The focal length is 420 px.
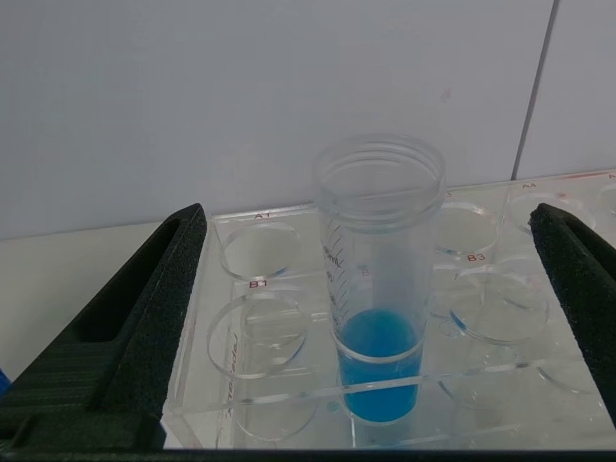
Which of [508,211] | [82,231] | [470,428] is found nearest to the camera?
[470,428]

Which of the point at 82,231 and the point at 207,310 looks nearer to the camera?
the point at 207,310

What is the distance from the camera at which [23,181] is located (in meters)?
0.28

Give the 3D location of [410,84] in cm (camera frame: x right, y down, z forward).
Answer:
(6.1, -8.7, 24.2)

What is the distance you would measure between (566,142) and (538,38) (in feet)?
0.28

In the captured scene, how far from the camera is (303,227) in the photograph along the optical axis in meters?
0.27

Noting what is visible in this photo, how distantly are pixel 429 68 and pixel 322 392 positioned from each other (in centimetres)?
18.8

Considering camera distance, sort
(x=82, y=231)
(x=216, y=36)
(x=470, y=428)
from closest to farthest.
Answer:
(x=470, y=428)
(x=216, y=36)
(x=82, y=231)

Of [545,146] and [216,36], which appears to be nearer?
[216,36]

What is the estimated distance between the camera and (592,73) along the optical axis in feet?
0.80

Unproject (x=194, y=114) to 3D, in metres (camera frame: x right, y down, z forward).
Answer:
(-0.067, -0.069, 0.251)

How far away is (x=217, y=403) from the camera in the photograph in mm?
200

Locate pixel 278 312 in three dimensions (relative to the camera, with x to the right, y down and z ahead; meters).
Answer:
(-0.016, 0.045, 0.231)

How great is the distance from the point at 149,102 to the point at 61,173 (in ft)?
0.27

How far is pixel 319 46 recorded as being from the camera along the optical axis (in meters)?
0.23

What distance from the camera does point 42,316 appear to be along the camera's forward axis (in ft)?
0.85

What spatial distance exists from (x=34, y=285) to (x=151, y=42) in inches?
6.80

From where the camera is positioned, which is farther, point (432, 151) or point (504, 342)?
point (432, 151)

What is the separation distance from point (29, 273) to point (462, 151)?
30.1 centimetres

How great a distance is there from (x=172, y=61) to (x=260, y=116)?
56 mm

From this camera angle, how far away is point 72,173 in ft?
0.91

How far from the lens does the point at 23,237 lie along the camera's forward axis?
31.1cm

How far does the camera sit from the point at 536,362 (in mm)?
189
